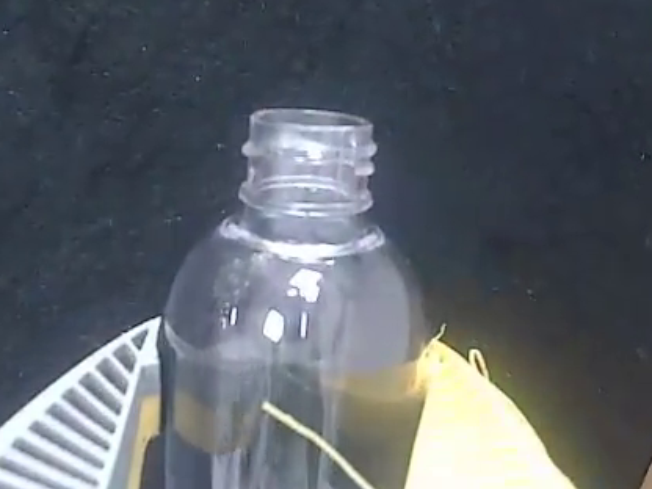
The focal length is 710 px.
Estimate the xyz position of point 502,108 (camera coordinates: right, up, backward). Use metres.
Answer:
(0.049, 0.038, -0.206)

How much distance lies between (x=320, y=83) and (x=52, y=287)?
88mm

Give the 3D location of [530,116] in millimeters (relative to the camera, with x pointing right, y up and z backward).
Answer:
(57, 36, -208)

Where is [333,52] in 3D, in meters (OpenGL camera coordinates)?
(0.002, 0.053, -0.196)

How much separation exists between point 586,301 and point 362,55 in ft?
0.293

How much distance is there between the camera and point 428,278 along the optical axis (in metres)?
0.186

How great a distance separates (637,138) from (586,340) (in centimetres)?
6.4

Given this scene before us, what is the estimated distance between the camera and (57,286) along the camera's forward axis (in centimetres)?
16.0

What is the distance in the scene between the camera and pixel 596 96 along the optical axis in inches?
8.51

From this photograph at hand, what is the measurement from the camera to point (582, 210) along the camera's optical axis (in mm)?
204

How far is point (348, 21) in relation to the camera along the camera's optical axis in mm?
200

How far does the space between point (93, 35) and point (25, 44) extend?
0.017m

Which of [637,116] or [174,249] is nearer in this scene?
[174,249]

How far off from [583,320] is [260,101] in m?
0.102

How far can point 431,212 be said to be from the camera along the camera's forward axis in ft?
0.627

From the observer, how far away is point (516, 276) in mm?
193

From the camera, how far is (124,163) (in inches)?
6.77

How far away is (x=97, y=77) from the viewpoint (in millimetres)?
176
